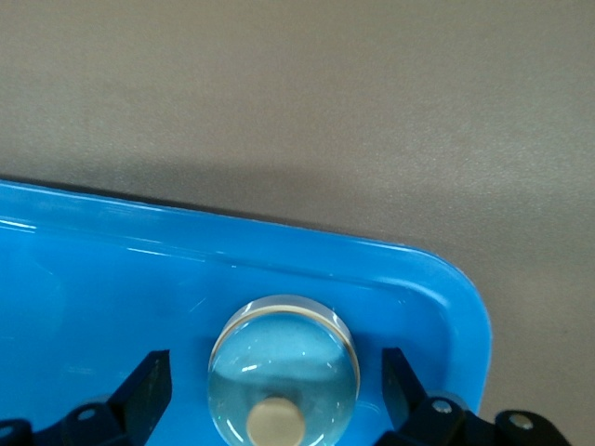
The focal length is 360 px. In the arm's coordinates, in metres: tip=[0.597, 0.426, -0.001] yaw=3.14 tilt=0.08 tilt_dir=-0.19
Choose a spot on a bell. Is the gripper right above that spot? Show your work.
Bell: pixel (278, 396)
Where the gripper would land: (276, 355)
Offset right in the picture ≈ 0.007 m
Offset up in the picture ≈ 0.004 m
Picture right, in the arm's axes = (cos(yaw), sin(yaw)) = (cos(3.14), sin(3.14)) = (-1.000, 0.002)
Picture up, in the arm's axes = (-sin(yaw), cos(yaw)) = (-0.002, -1.000)
Move = offset right * picture right + offset up * picture up = 0.007 * (-1.000, 0.002) + 0.004 * (-0.002, -1.000) = (-0.007, -0.004) m
Target = tip + move = (0.597, 0.426) + (-0.007, -0.004) = (0.590, 0.422) m
Length of the move = sqrt((-0.007)^2 + (-0.004)^2) = 0.008 m
Lined up (within 0.02 m)? 0.008 < 0.02, so yes
